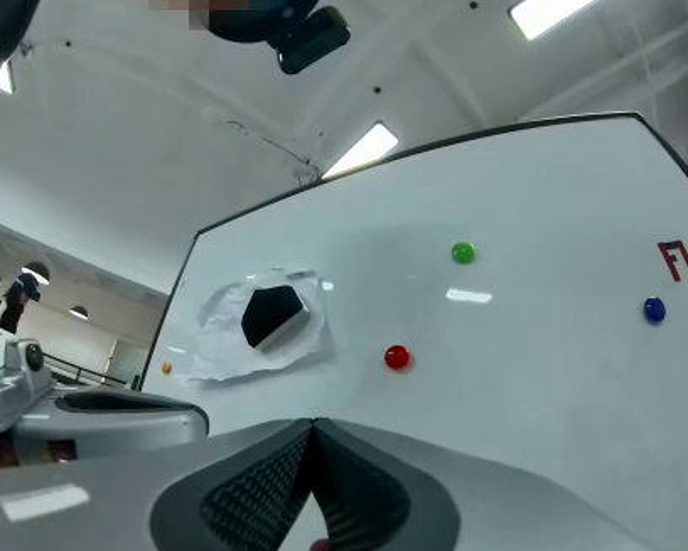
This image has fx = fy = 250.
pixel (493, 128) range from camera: 17.5 inches
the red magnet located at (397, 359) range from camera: 11.7 inches
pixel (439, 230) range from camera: 15.0 inches
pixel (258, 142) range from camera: 91.8 inches
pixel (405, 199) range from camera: 17.4 inches
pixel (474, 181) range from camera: 15.7 inches
